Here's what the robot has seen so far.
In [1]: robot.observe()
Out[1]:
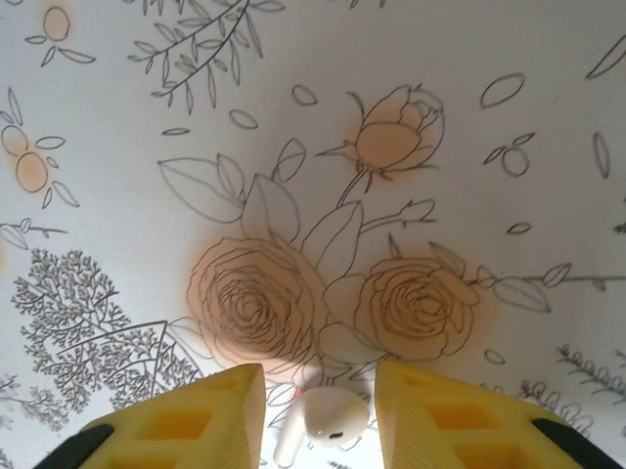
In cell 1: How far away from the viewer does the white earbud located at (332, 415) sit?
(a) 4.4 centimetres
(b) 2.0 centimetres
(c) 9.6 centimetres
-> c
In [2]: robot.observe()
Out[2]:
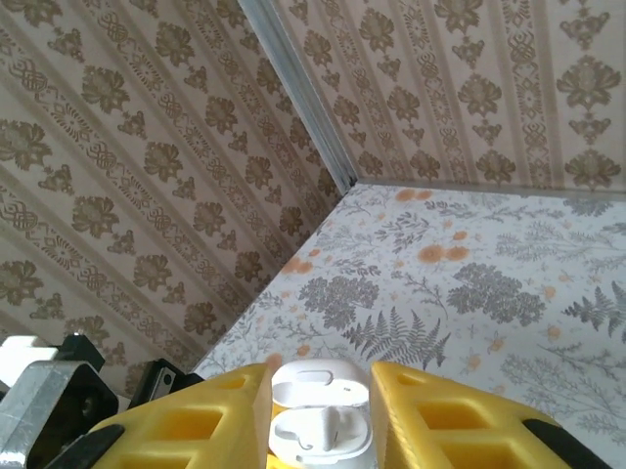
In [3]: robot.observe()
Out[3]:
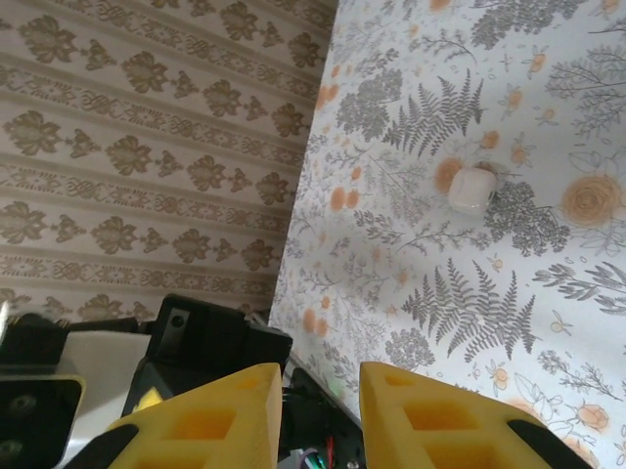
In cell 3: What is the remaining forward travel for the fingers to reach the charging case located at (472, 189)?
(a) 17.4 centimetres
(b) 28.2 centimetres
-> b
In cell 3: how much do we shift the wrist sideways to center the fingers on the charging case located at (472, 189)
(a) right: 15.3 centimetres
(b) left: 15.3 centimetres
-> a
